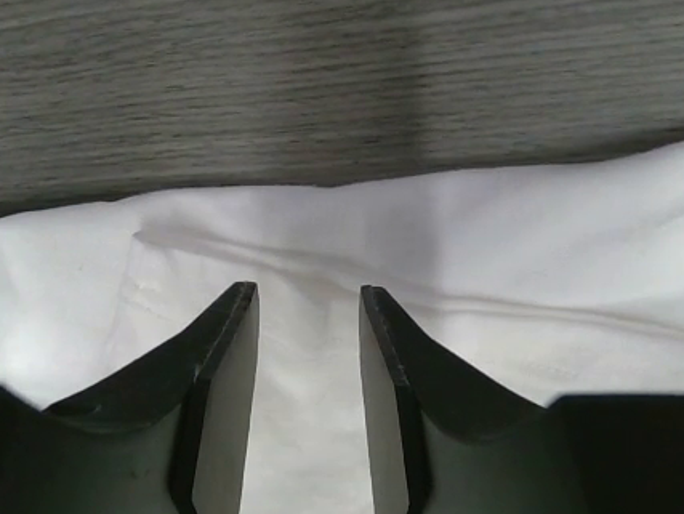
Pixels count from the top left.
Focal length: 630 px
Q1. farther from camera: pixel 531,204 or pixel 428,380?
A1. pixel 531,204

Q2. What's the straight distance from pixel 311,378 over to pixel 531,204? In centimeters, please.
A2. around 7.6 centimetres

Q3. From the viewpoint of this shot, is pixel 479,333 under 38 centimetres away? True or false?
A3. true

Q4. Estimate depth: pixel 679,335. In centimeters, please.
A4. around 15.1 centimetres

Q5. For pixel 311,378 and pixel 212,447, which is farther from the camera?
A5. pixel 311,378

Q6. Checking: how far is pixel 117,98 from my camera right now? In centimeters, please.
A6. around 16.2 centimetres

